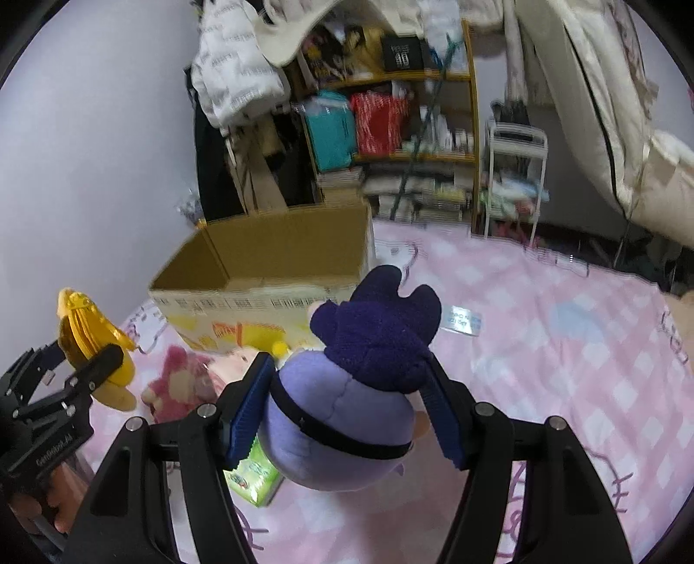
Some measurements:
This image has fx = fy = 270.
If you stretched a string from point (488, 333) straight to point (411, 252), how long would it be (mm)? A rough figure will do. About 178 mm.
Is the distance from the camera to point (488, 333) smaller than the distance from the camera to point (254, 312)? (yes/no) No.
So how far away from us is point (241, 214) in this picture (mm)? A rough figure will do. About 1125 mm.
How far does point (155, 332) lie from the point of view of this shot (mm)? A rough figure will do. About 363 mm.
